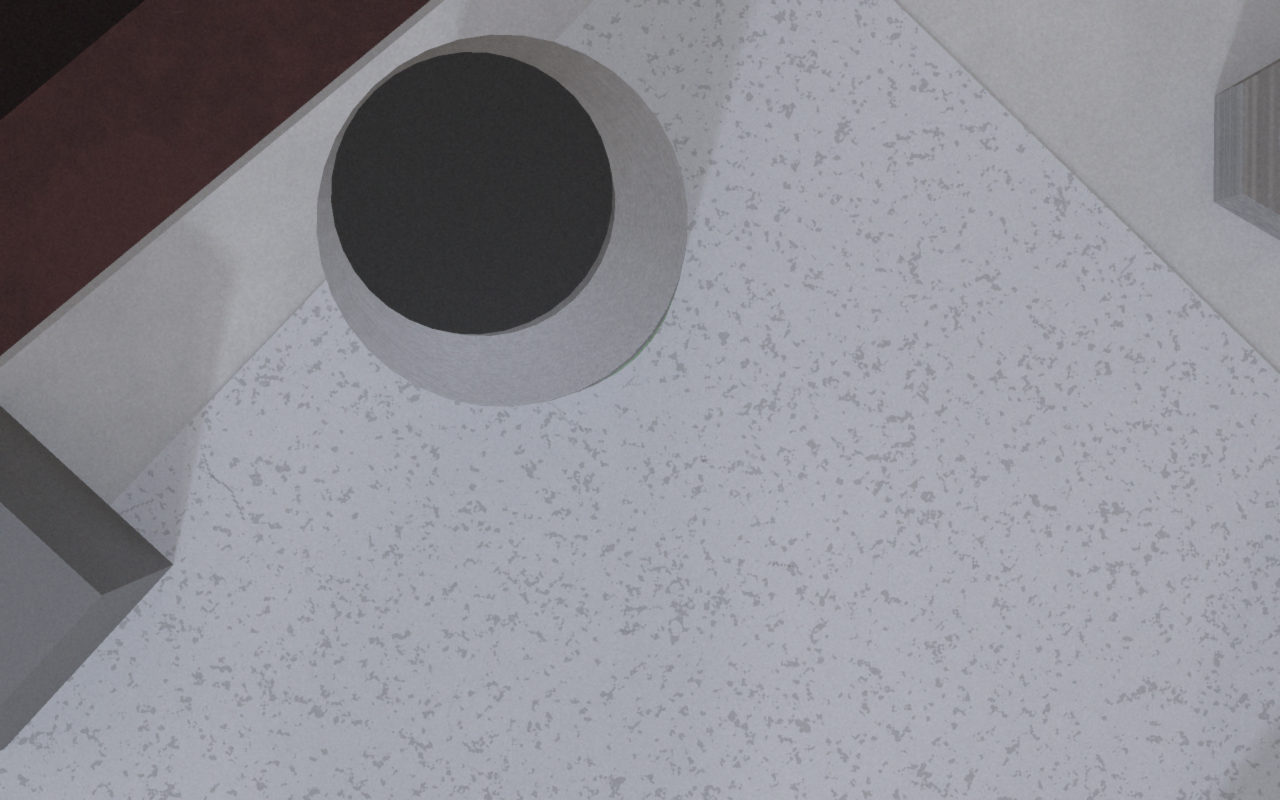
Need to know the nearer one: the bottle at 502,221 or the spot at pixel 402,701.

the bottle at 502,221

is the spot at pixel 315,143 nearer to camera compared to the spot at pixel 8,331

yes

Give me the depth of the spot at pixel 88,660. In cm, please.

34 cm

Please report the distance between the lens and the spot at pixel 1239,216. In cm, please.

34 cm

